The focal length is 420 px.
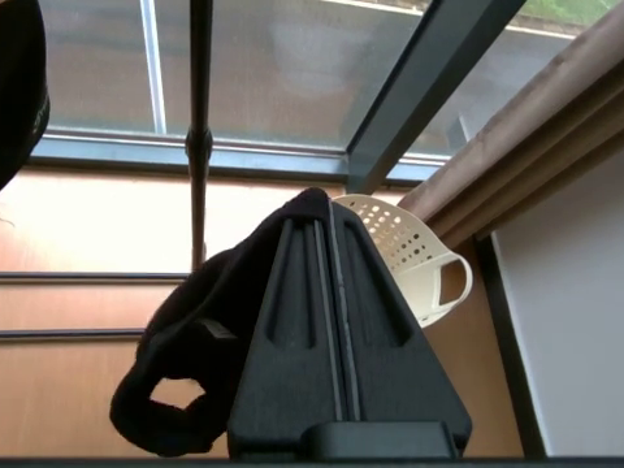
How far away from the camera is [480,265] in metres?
1.55

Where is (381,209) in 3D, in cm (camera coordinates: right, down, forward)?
(19.7, -6.9, 121.0)

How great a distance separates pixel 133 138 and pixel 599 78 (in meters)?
1.28

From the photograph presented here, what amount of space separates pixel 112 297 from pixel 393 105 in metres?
0.97

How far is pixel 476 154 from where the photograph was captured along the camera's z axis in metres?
1.10

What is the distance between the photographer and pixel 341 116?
140.5 centimetres

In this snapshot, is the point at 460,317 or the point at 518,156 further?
the point at 460,317

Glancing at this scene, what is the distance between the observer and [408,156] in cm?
154.3

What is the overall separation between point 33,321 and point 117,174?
0.52 meters

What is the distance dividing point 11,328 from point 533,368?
59.24 inches

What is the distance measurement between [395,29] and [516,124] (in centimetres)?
39.6

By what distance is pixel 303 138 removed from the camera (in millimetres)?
1497

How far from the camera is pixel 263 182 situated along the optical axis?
1.51 m

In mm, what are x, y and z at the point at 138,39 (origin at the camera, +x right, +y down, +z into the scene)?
(-445, -499, 1053)

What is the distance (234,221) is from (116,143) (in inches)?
18.58

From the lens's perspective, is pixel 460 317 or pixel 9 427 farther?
pixel 460 317

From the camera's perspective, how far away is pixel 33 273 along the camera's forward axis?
45.10 inches

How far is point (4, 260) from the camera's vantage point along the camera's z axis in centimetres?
114.1

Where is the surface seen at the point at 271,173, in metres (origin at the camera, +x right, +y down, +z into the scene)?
(-0.144, -0.213, 1.481)

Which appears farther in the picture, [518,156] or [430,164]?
[430,164]

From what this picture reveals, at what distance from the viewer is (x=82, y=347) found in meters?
1.11
